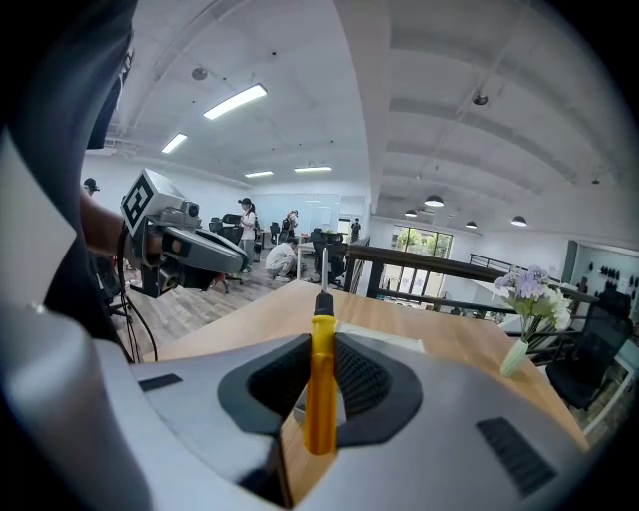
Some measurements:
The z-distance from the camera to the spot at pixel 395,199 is 17.5 ft.
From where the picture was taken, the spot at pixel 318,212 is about 15.9 ft away.
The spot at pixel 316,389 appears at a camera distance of 0.3 ft.
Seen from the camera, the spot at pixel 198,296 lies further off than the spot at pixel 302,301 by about 3.7 ft.
